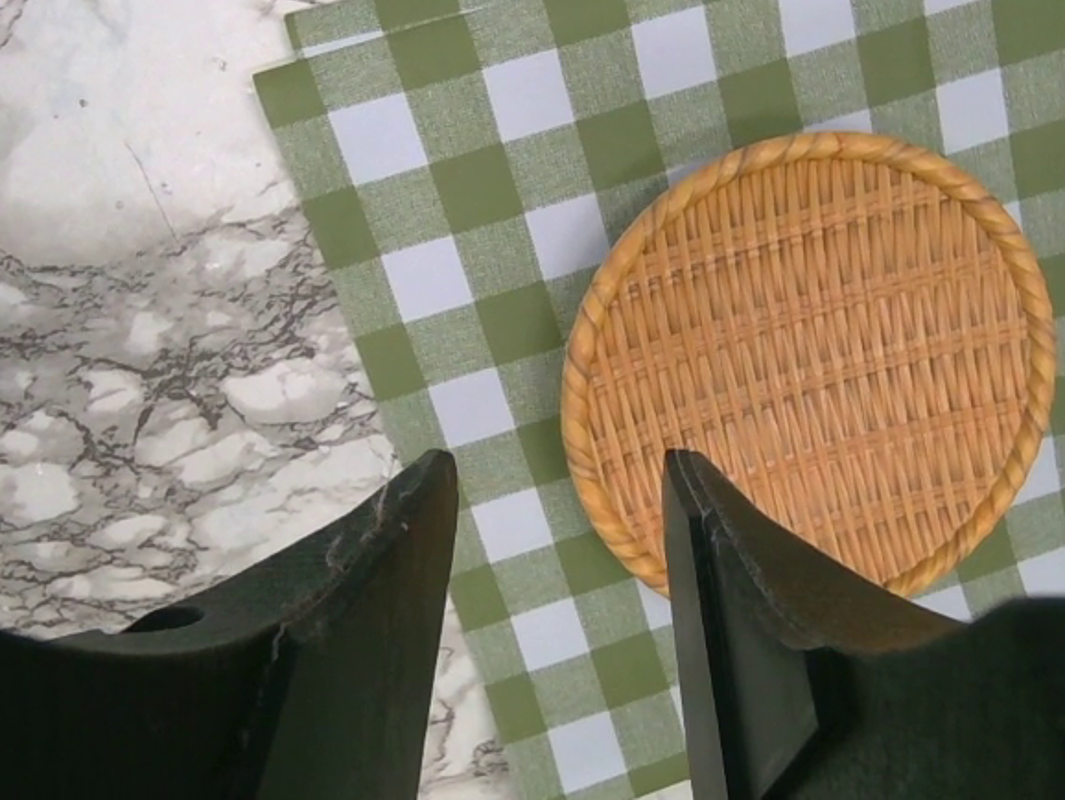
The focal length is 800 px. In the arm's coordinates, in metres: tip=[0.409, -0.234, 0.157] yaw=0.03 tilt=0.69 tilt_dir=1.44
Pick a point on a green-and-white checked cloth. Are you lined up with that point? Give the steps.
Green-and-white checked cloth: pixel (522, 91)
Spot straight below the gripper: (527, 348)
Error right in the image ~ 0.000 m
Error up in the image ~ 0.085 m
Image right, in the arm's axes = (cos(yaw), sin(yaw)) = (cos(0.03), sin(0.03)) = (1.000, 0.030)
Image up, in the arm's axes = (-sin(yaw), cos(yaw)) = (-0.030, 1.000)
Move = error right * image right + error up * image up = 0.000 * (1.000, 0.030) + 0.085 * (-0.030, 1.000) = (-0.003, 0.085) m
Goal = tip + move = (0.409, -0.234) + (-0.003, 0.085) = (0.406, -0.149) m
Distance to move = sqrt((-0.003)**2 + 0.085**2) = 0.085 m
Lined up (within 0.02 m)? 0.085 >= 0.02, so no
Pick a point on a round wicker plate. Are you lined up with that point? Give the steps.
Round wicker plate: pixel (815, 338)
Spot straight below the gripper: (527, 348)
Error right in the image ~ 0.101 m
Error up in the image ~ 0.002 m
Image right, in the arm's axes = (cos(yaw), sin(yaw)) = (cos(0.03), sin(0.03)) = (1.000, 0.030)
Image up, in the arm's axes = (-sin(yaw), cos(yaw)) = (-0.030, 1.000)
Move = error right * image right + error up * image up = 0.101 * (1.000, 0.030) + 0.002 * (-0.030, 1.000) = (0.101, 0.005) m
Goal = tip + move = (0.409, -0.234) + (0.101, 0.005) = (0.510, -0.229) m
Distance to move = sqrt(0.101**2 + 0.005**2) = 0.101 m
Lined up (within 0.02 m)? 0.101 >= 0.02, so no
